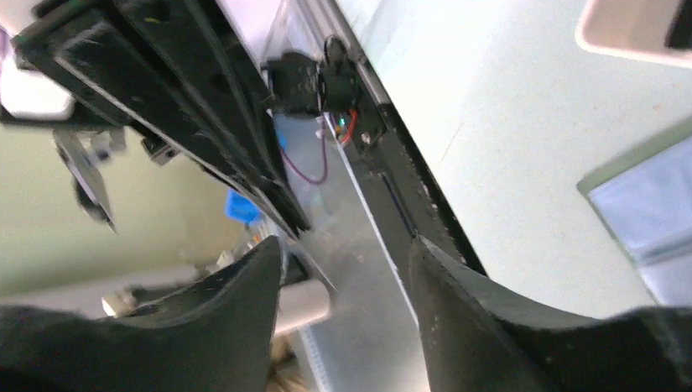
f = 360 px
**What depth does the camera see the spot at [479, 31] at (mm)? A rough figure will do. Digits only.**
393

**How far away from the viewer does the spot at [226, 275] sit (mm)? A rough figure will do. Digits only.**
98

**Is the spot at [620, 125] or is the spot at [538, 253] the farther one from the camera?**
spot at [538, 253]

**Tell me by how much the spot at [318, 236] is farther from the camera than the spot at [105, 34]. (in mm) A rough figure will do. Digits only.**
591

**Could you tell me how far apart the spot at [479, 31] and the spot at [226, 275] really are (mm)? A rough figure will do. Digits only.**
399

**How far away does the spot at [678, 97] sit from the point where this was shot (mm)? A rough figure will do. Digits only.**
267

